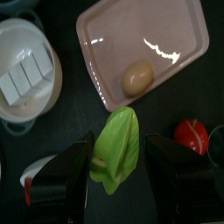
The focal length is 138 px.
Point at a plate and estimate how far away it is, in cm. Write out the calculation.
Location: (174, 35)
Edge pixels: (86, 64), (203, 16)
Apparent span = √((203 − 86)² + (64 − 16)²) = 126 px
Actual span ≈ 25.0 cm
Depth = focal length × actual span / apparent span = 138 × 25.0 / 126 = 27.4 cm
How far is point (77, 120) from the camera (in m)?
0.290
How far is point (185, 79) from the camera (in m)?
0.290
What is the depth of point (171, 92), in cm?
29.1
